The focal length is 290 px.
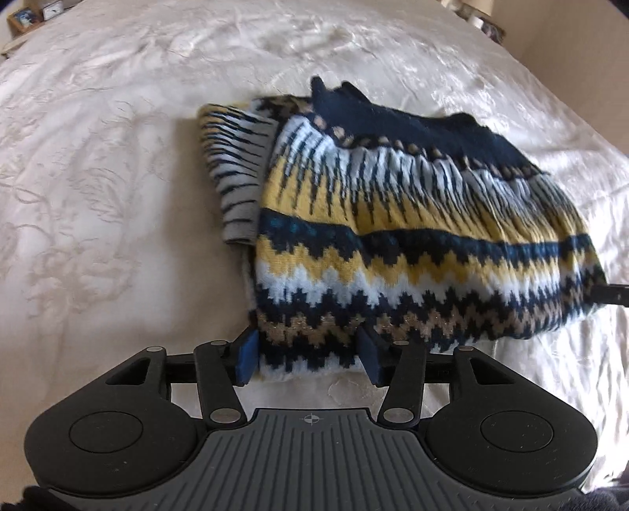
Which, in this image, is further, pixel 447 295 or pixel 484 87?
pixel 484 87

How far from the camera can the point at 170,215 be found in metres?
0.18

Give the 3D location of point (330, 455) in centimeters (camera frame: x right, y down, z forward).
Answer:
(0.4, 3.9, 4.9)

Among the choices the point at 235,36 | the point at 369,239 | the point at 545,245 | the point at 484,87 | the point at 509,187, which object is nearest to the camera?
the point at 369,239

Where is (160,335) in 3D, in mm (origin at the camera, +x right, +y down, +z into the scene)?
(-84, 41, 146)

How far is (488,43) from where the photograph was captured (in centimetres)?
77.0

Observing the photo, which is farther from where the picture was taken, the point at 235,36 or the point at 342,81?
the point at 235,36

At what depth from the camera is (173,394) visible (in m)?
0.13

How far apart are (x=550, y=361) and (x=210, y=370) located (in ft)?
0.88

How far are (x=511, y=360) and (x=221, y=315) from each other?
8.27 inches

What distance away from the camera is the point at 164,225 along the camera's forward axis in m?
0.17

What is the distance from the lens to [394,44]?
44.5 cm

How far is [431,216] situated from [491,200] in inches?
3.57

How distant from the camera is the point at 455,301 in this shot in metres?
0.17

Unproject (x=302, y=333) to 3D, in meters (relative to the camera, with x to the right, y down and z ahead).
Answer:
(-0.005, 0.036, 0.146)

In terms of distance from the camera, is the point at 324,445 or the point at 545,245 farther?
the point at 545,245

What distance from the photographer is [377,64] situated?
1.180 feet

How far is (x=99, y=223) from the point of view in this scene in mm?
161

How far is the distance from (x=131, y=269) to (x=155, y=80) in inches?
9.05

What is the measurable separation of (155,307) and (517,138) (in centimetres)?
53.7

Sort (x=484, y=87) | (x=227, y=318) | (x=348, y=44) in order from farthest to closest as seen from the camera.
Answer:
(x=484, y=87) > (x=348, y=44) > (x=227, y=318)

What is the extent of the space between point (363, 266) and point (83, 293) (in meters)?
0.17

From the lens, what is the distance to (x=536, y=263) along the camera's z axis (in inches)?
8.24
